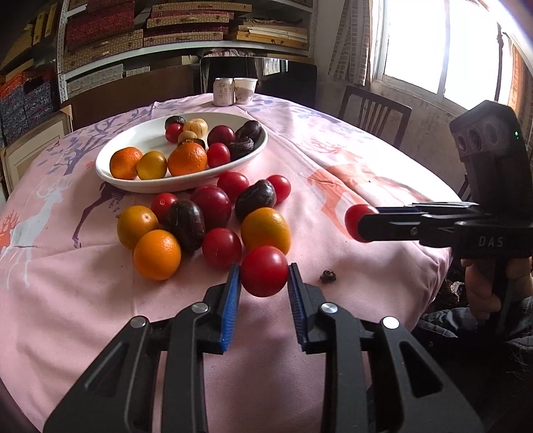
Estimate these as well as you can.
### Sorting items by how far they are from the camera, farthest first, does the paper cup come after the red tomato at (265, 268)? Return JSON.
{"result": "no"}

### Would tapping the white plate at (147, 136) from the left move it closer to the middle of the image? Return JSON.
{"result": "yes"}

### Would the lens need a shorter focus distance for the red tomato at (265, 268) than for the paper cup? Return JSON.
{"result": "yes"}

